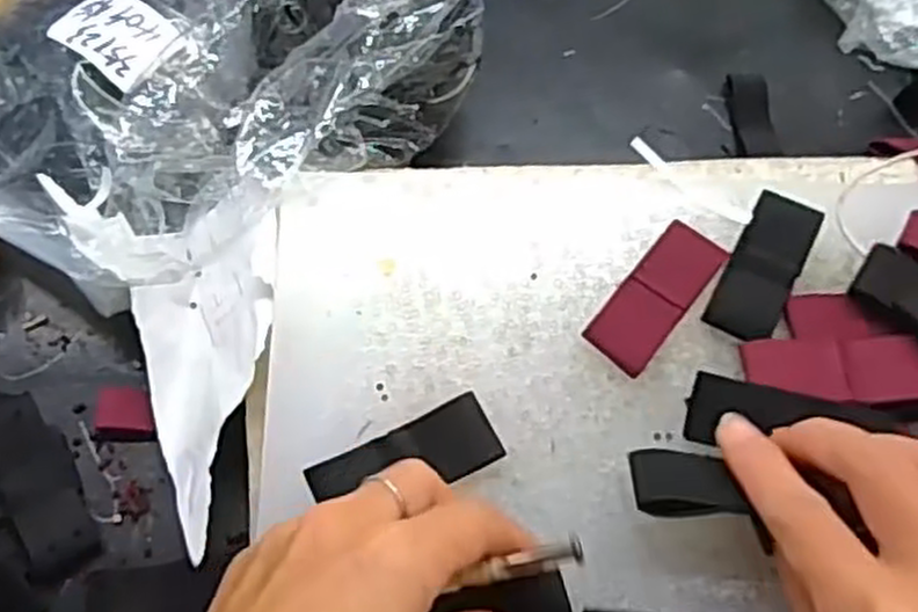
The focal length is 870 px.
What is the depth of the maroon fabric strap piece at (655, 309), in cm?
33.6
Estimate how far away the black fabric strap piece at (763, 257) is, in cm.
34.1
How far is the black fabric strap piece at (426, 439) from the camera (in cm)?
30.5
